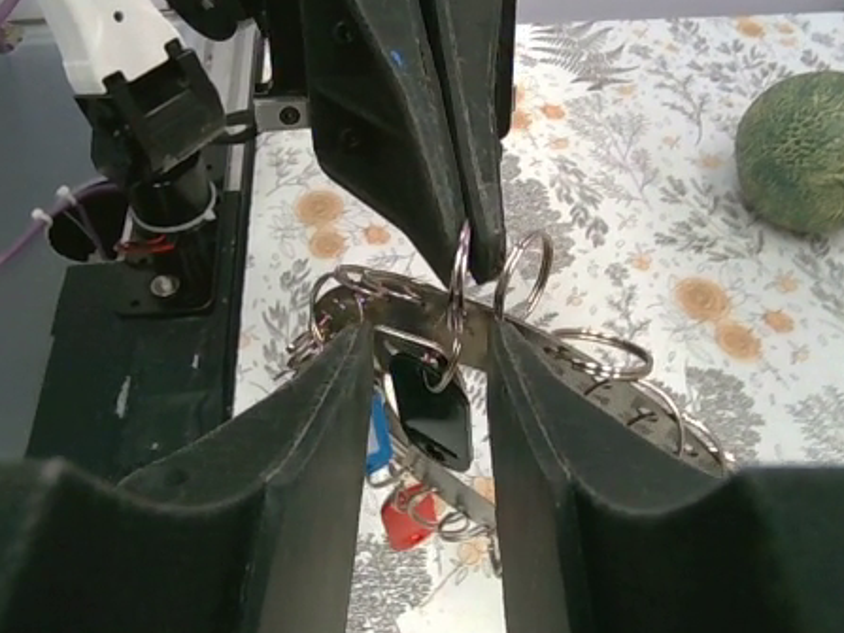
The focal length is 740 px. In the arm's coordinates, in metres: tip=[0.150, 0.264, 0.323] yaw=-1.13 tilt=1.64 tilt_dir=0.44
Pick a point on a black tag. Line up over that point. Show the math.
Black tag: at (437, 418)
Spot straight below the gripper: (426, 408)
Error right in the picture: about 0.003 m
Error up in the picture: about 0.001 m
Picture right, in the arm's axes = (cos(yaw), sin(yaw)) = (cos(-1.13), sin(-1.13)) = (0.427, -0.904)
Picture up, in the arm's axes = (-sin(yaw), cos(yaw)) = (0.904, 0.427)
Move = error right * picture right + error up * picture up = 0.003 * (0.427, -0.904) + 0.001 * (0.904, 0.427) = (0.002, -0.002) m
New position = tip + move = (0.150, 0.264) + (0.002, -0.002) = (0.152, 0.262) m
Distance to move = sqrt(0.002^2 + (-0.002)^2) = 0.003 m
Lined up to begin with (within 0.02 m)? 0.003 < 0.02, so yes
